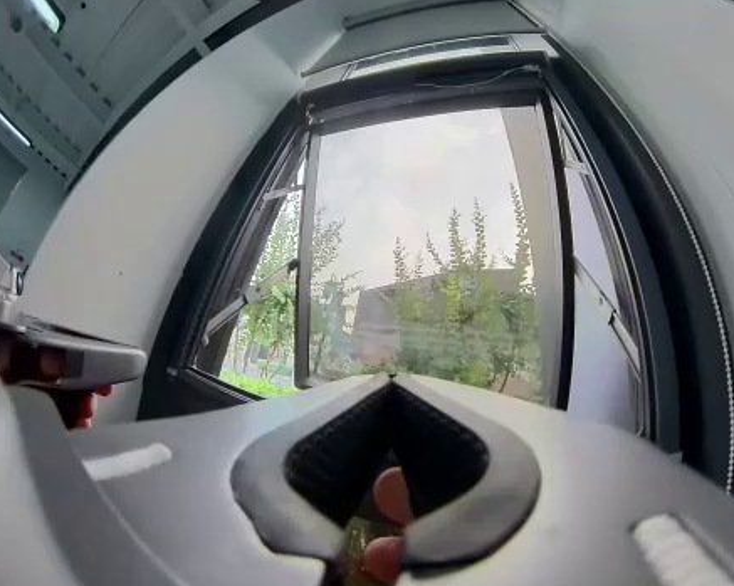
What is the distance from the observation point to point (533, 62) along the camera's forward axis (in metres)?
0.37

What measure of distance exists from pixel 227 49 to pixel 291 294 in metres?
0.64

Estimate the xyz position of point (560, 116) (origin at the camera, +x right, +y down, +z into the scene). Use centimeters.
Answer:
(37.7, -33.6, 34.1)

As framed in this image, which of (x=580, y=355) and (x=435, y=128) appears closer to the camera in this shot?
(x=580, y=355)

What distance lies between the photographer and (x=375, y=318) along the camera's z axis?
2.132 ft

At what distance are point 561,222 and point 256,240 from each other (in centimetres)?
69.4

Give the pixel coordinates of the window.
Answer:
(427, 257)

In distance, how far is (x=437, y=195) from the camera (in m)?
0.58

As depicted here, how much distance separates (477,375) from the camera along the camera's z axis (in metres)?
0.56

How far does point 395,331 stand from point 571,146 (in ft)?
1.90

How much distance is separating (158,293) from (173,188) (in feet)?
0.61

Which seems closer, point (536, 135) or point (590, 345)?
point (590, 345)

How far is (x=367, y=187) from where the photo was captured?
0.65 meters

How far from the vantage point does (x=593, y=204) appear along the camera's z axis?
340 mm

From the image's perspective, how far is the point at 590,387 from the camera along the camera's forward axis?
379mm

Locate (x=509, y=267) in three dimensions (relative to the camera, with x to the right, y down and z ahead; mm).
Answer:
(321, -50, 520)

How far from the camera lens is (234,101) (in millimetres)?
449

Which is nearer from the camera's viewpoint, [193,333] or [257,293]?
[193,333]
